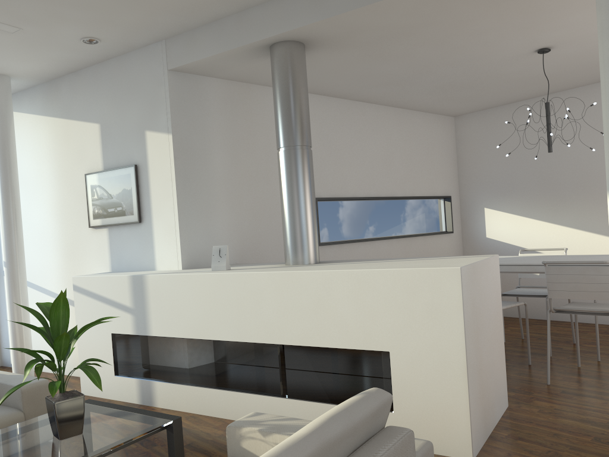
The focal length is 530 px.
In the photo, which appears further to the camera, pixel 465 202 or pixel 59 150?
pixel 465 202

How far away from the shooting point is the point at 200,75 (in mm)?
3728

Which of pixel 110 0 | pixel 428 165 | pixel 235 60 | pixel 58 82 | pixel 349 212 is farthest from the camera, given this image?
pixel 428 165

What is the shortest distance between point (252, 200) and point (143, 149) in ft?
2.82

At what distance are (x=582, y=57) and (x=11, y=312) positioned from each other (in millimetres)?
4744

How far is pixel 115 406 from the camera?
2.48 m

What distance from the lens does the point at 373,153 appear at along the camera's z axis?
4.94 meters

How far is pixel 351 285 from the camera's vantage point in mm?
2559

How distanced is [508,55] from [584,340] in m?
2.35

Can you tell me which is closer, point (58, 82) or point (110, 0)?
point (110, 0)

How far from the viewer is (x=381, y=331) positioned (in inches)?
98.0

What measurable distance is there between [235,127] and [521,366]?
2667mm

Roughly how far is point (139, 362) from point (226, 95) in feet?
6.48

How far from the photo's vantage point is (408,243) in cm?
525

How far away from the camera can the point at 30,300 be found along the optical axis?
4.58m

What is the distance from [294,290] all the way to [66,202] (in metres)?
2.46

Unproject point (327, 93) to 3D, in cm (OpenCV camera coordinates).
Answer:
(19, -126, 446)

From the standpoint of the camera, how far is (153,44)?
362 centimetres

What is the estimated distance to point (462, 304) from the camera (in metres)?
2.28

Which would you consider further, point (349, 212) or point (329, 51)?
point (349, 212)

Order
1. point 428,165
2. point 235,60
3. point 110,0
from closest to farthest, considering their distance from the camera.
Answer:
1. point 110,0
2. point 235,60
3. point 428,165

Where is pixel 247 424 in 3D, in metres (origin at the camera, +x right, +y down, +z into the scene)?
(-0.21, 0.68, 1.95)

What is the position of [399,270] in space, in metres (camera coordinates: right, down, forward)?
(0.44, 0.13, 2.42)
